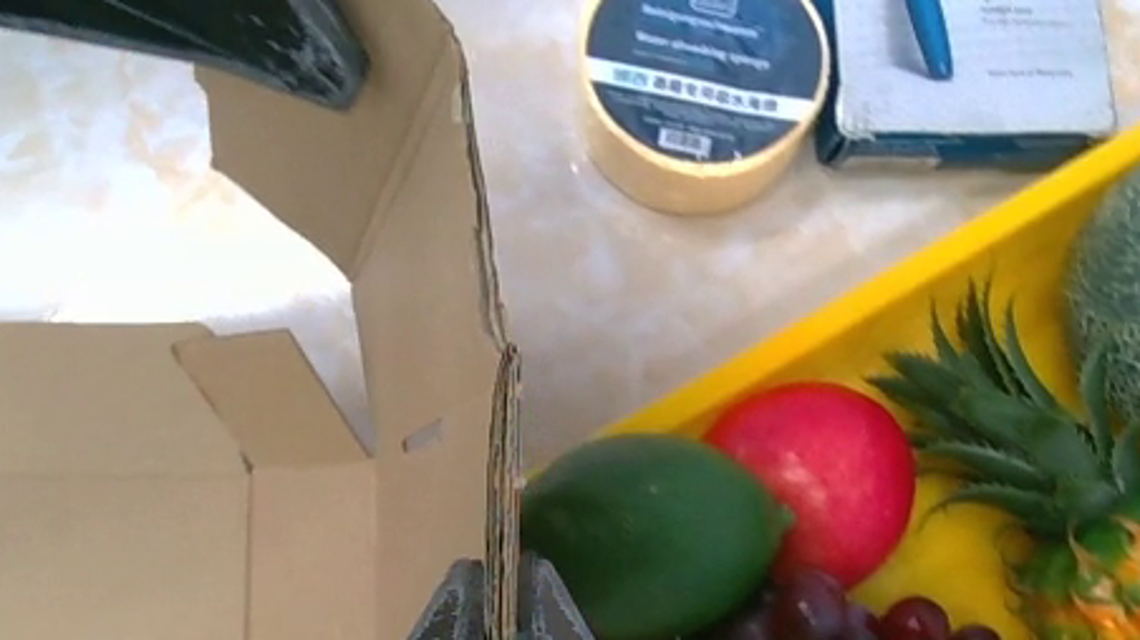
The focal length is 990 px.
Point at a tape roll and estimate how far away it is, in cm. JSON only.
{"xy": [702, 39], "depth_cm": 39.5}
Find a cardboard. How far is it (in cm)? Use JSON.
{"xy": [31, 542], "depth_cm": 36.6}
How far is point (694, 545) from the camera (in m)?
0.285
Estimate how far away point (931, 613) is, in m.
0.308
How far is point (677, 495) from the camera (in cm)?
28.8
